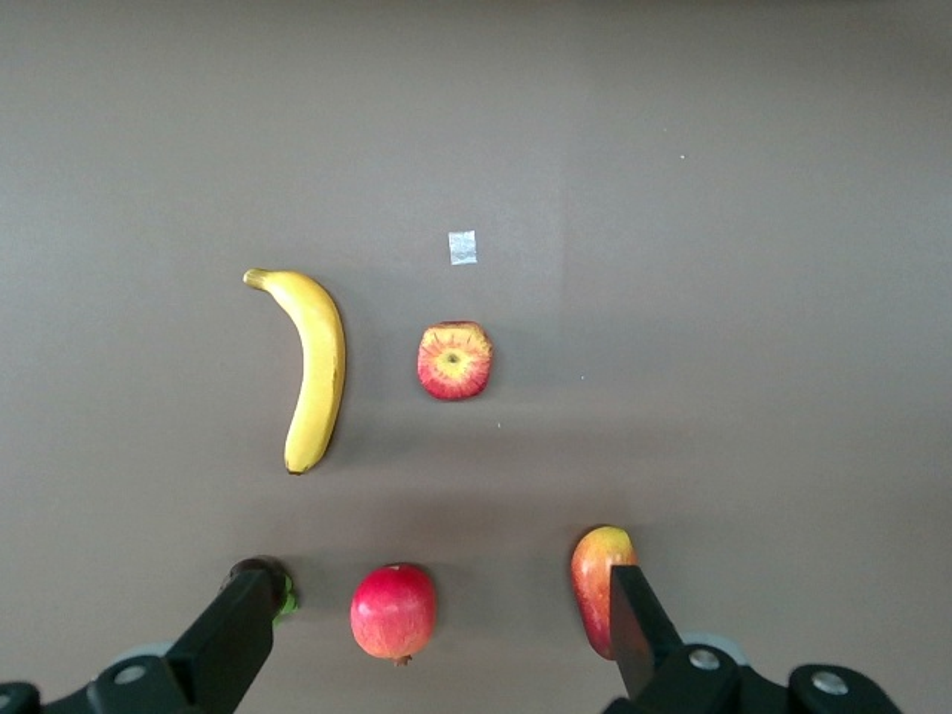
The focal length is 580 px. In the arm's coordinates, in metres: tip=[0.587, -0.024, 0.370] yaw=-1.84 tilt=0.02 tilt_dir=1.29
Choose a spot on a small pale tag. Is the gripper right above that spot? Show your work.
Small pale tag: at (463, 247)
Going straight down, the gripper lands at: (479, 394)
Gap right in the image ≈ -0.013 m
Gap up in the image ≈ 0.136 m
Image right, in the arm's axes = (cos(yaw), sin(yaw)) = (cos(-1.84), sin(-1.84)) = (-0.266, -0.964)
Image up, in the arm's axes = (-sin(yaw), cos(yaw)) = (0.964, -0.266)
Move = gap right × image right + gap up × image up = -0.013 × (-0.266, -0.964) + 0.136 × (0.964, -0.266) = (0.135, -0.024) m
New position = tip + move = (0.587, -0.024) + (0.135, -0.024) = (0.722, -0.048) m
Length of the move = √(0.135² + (-0.024)²) = 0.137 m
Lined up (within 0.02 m)? 0.137 ≥ 0.02, so no
